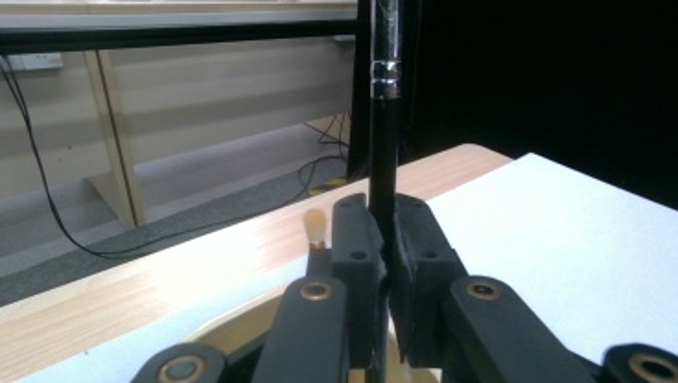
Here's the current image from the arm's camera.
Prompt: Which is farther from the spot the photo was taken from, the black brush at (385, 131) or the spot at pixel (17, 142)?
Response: The spot at pixel (17, 142).

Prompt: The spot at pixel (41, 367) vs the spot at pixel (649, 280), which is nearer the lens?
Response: The spot at pixel (41, 367).

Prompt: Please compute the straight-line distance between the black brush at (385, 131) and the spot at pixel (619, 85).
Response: 109.2cm.

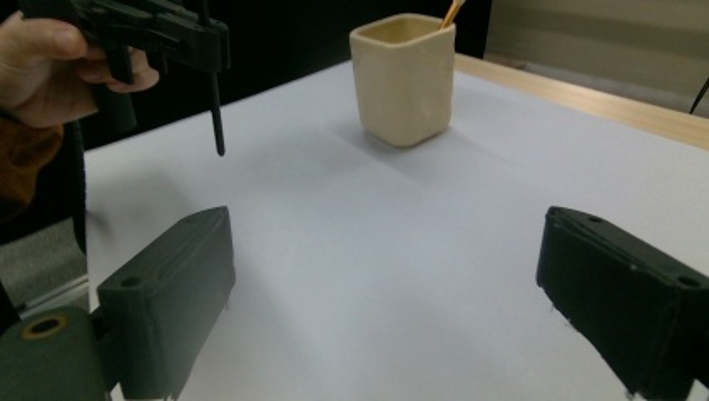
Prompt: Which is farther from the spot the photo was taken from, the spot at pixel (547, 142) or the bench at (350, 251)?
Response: The spot at pixel (547, 142).

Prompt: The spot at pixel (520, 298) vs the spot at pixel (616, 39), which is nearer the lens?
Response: The spot at pixel (520, 298).

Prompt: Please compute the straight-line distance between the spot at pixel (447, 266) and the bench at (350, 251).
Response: 7.4cm.

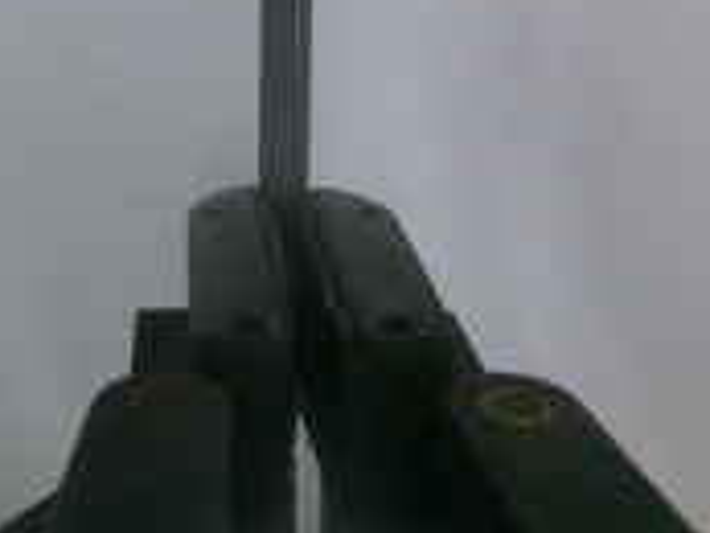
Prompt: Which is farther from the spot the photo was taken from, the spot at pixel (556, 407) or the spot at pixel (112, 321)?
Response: The spot at pixel (112, 321).

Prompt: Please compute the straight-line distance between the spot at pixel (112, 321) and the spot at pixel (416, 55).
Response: 7.8cm.

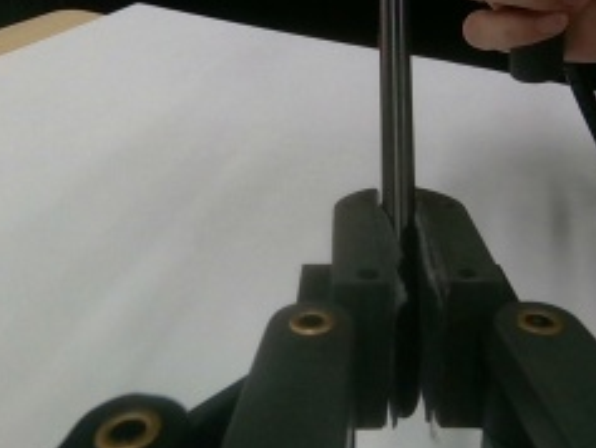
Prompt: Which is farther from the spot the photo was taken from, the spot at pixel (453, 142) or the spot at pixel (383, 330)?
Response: The spot at pixel (453, 142).

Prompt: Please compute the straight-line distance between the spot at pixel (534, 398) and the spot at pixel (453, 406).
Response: 2.2cm.

